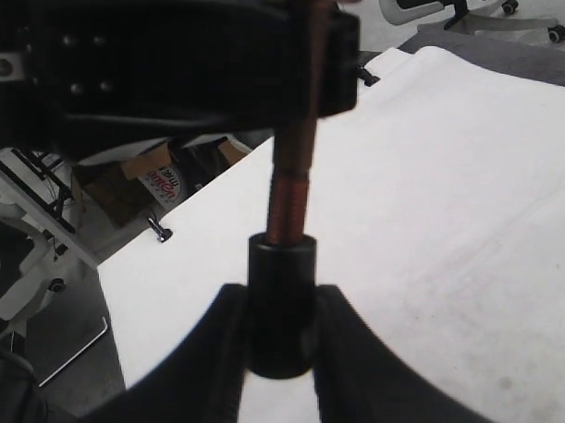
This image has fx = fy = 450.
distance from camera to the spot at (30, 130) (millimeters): 121
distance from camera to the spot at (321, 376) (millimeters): 104
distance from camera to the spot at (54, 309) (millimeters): 682
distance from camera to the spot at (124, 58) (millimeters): 99
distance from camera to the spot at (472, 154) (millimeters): 506
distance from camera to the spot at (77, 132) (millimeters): 112
